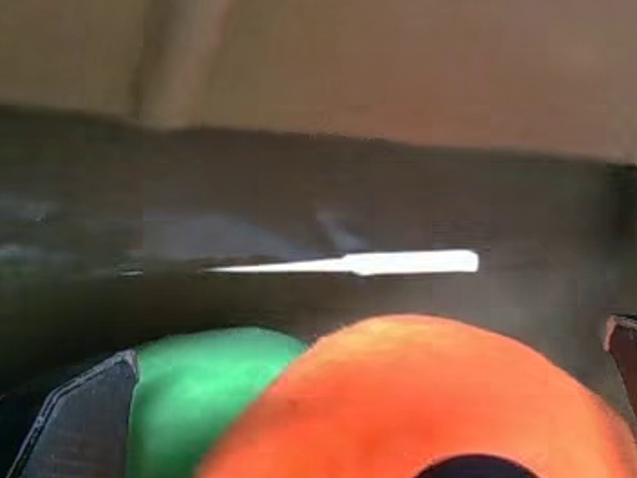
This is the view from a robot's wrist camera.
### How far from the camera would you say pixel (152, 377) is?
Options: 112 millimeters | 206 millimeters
112 millimeters

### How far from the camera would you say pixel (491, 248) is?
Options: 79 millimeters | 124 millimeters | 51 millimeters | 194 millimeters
194 millimeters

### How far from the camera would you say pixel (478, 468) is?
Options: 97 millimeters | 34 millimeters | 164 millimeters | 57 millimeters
97 millimeters

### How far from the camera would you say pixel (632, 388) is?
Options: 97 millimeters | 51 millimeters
97 millimeters

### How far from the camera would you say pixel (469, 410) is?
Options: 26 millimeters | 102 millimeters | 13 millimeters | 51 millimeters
102 millimeters

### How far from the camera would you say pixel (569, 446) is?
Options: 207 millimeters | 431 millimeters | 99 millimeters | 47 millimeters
99 millimeters

